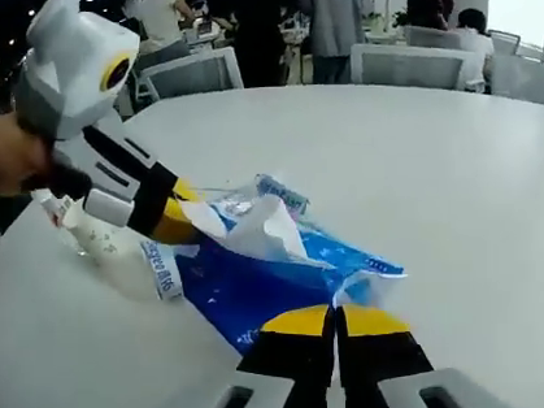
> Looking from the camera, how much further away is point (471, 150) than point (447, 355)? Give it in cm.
24
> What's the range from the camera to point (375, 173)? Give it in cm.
42
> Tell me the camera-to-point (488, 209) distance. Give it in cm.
30
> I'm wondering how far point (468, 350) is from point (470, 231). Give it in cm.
17
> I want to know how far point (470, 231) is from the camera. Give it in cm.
29
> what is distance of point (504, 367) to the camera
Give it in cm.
15
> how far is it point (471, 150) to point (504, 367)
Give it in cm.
43
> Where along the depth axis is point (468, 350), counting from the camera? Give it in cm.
18
